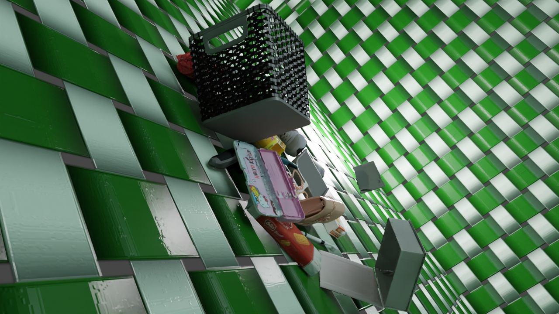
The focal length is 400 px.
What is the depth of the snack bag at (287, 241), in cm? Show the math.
Edges: (249, 198), (320, 269)
Actual span parallel to the image plane ≈ 22.8 cm
Span in the image = sqrt((320 - 249)^2 + (269 - 198)^2) = 100 px
Distance from the camera = focal length * actual span / span in the image = 400 * 22.8 / 100 = 91.2 cm
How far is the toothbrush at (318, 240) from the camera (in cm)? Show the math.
Edges: (302, 233), (339, 249)
Actual span parallel to the image plane ≈ 11.0 cm
Span in the image = sqrt((339 - 302)^2 + (249 - 233)^2) = 40 px
Distance from the camera = focal length * actual span / span in the image = 400 * 11.0 / 40 = 110.0 cm
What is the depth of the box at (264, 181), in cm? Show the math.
Edges: (234, 141), (303, 219)
Actual span parallel to the image plane ≈ 23.7 cm
Span in the image = sqrt((303 - 234)^2 + (219 - 141)^2) = 104 px
Distance from the camera = focal length * actual span / span in the image = 400 * 23.7 / 104 = 91.2 cm
